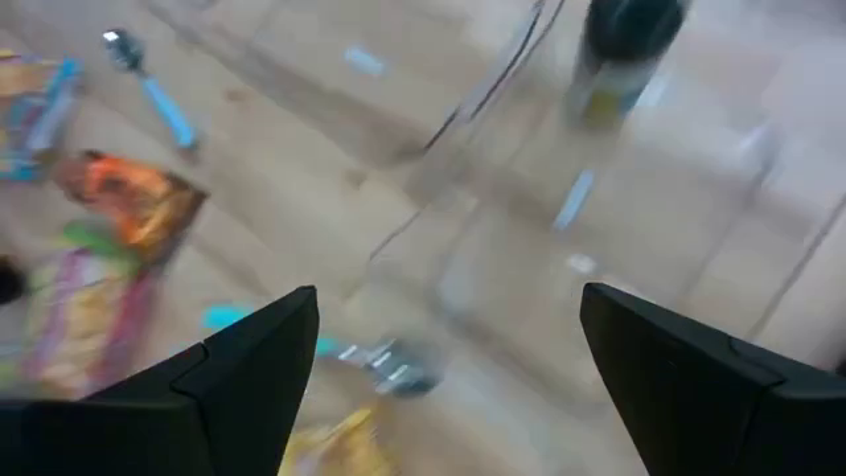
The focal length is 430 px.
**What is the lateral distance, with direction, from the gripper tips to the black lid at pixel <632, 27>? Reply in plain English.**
Lining my fingers up with the black lid at pixel <632, 27> takes a sideways move of 9.0 cm right.

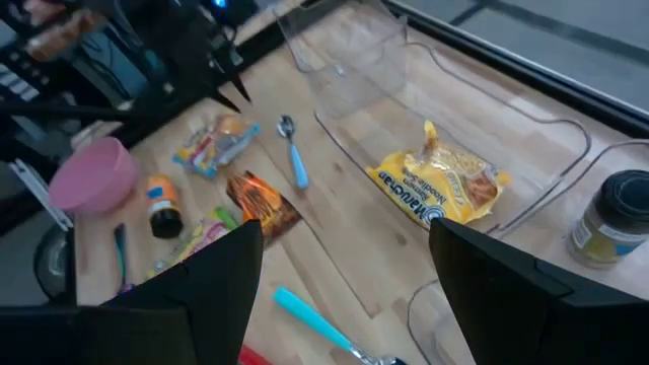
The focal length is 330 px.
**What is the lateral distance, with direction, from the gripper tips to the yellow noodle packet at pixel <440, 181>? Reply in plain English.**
Lining my fingers up with the yellow noodle packet at pixel <440, 181> takes a sideways move of 11.8 cm right.

